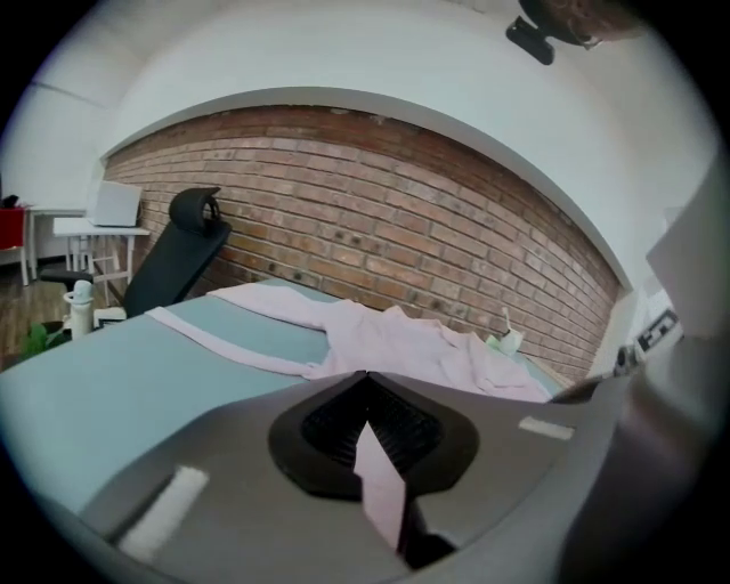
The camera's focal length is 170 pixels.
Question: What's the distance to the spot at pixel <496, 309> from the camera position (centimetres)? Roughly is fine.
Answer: 58 centimetres

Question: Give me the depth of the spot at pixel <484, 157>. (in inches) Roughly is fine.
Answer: 19 inches

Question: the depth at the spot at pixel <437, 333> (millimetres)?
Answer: 518 millimetres

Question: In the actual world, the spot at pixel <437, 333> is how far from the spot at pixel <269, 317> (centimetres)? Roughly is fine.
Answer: 48 centimetres

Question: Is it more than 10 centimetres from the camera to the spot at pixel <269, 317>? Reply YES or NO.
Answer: YES

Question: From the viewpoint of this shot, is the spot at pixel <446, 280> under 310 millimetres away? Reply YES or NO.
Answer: NO

